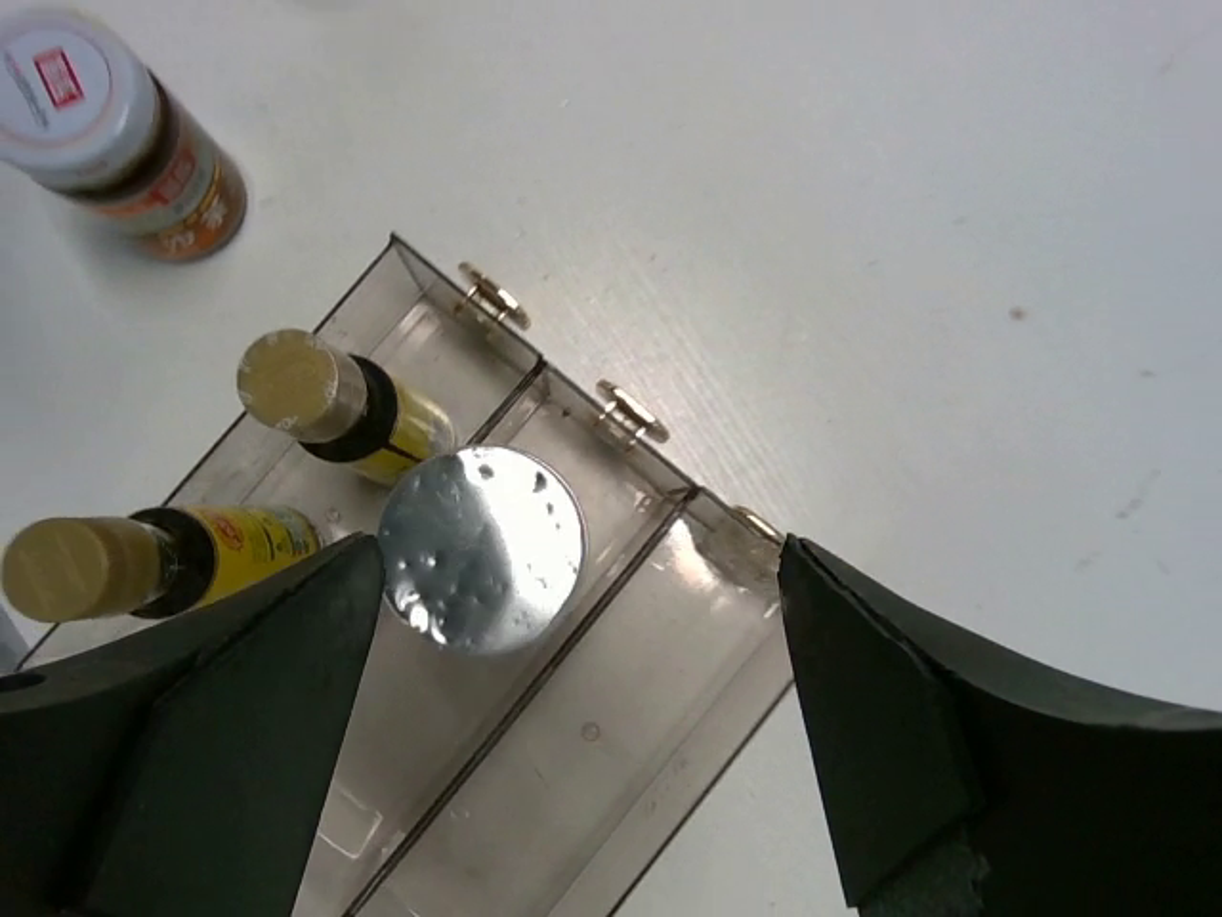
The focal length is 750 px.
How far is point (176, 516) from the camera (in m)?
0.241
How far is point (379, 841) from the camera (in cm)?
33.9
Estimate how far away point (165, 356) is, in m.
0.352
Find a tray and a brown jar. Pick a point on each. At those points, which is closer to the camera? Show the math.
Tray: at (520, 784), depth ≈ 34.5 cm
Brown jar: at (90, 125), depth ≈ 26.4 cm
Comparison: 26.4 < 34.5
Closer to the camera: brown jar
